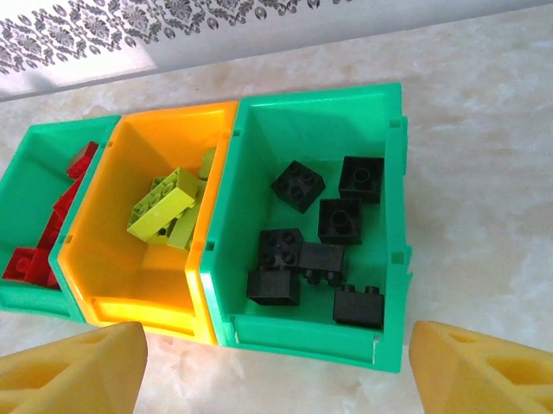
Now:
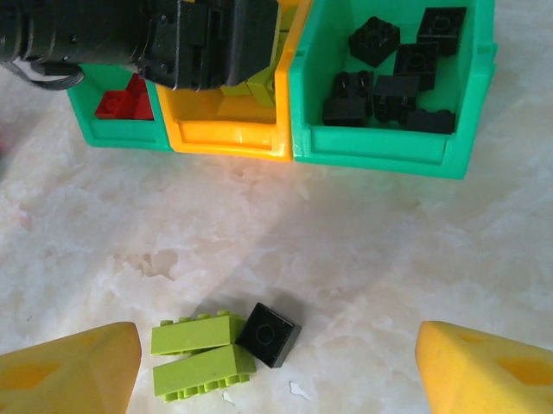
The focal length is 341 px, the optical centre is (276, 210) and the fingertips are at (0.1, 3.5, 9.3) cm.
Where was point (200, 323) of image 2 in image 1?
out of view
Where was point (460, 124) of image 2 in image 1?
[385, 324]
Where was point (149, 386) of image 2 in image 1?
out of view
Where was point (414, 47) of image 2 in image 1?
[336, 203]
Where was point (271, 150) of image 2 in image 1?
[194, 336]
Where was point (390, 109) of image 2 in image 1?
[319, 280]
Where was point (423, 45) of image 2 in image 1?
[346, 201]
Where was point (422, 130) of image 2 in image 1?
[350, 321]
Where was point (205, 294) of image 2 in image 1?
out of view
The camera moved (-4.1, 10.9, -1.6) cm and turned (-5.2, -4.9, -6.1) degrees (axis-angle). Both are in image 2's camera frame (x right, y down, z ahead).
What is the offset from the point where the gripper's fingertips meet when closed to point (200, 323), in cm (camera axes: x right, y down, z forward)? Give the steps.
Same point in image 1: out of view, so can't triangulate
Depth ≈ 23.8 cm
Right of the camera = (x - centre x) · depth / focal length = (200 - 276) · 23.8 / 341 = -5.3 cm
Down from the camera = (y - centre y) · depth / focal length = (323 - 210) · 23.8 / 341 = 7.9 cm
From the fingertips = (right, down, depth) - fingertips = (-5.3, 7.9, 23.8) - (0.1, 3.5, 9.3) = (-5.4, 4.4, 14.5) cm
Between the fingers? no
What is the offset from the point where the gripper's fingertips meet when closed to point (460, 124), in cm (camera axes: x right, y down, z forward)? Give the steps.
Same point in image 1: (385, 324)
Lens distortion: small
Corrected for the turn = (385, 324) rotated by (5.2, 4.9, 6.1) degrees = (403, 306)
Shift in y = 306 - 124 = 182 px
Pixels from centre = 306 - 210 = 96 px
Depth = (focal length · move down - pixels from centre · move ahead) / shift = (341 · 10.9 - 96 · (-1.6)) / 182 = (3716.9 - (-153.6)) / 182 = 3870.5 / 182 = 21.3 cm
Right of the camera = (x - centre x) · depth / focal length = (460 - 276) · 21.3 / 341 = 11.5 cm
Down from the camera = (y - centre y) · depth / focal length = (124 - 210) · 21.3 / 341 = -5.4 cm
From the fingertips = (right, down, depth) - fingertips = (11.5, -5.4, 21.3) - (0.1, 3.5, 9.3) = (11.4, -8.9, 12.0) cm
Between the fingers? no
